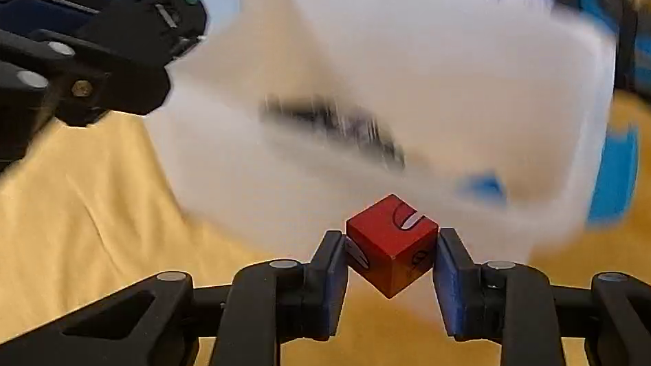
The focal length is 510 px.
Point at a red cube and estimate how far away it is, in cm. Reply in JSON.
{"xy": [392, 245], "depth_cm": 12.5}
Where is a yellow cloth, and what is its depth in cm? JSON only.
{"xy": [51, 210], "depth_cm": 33.3}
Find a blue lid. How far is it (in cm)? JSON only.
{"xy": [613, 169], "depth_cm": 25.9}
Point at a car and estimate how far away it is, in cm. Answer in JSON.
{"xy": [172, 14], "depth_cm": 15.4}
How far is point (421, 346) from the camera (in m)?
0.28
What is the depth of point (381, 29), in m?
0.38
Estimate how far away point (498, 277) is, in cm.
9.7
